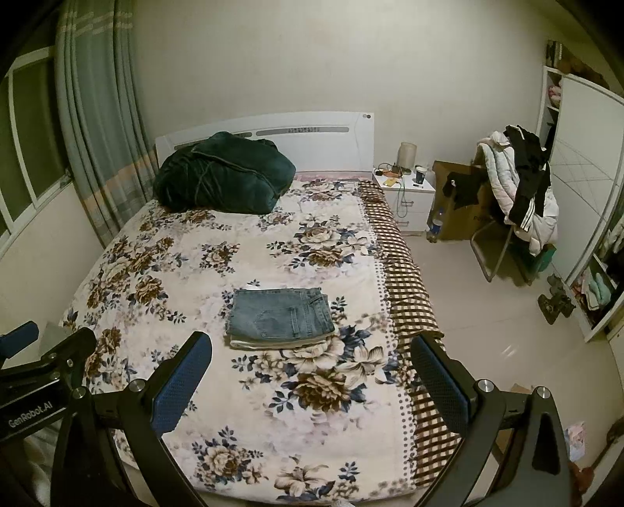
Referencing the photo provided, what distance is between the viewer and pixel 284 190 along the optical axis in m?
1.527

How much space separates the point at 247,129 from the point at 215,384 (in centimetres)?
175.6

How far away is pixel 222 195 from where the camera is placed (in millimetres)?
1323

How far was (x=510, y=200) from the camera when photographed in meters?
1.190

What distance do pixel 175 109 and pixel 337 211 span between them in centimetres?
166.2

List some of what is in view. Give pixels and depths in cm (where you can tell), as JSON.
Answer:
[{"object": "wardrobe", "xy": [585, 195]}, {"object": "white nightstand", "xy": [406, 195], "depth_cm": 169.0}]

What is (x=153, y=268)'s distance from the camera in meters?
1.027

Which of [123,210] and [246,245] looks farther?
[123,210]

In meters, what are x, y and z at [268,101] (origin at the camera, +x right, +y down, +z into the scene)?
(-0.318, -1.242, 1.522)

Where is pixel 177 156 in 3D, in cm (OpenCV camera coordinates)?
(-98.2, -79.0, 145.5)

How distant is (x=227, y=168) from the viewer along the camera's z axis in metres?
1.349

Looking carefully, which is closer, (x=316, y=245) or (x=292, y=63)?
(x=316, y=245)

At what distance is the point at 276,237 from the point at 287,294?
428 millimetres

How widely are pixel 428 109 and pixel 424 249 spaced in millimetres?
1194

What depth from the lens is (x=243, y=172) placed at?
4.465 ft

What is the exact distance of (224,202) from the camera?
1335 mm

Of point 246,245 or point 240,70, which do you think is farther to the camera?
point 240,70

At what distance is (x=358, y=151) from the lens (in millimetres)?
1718
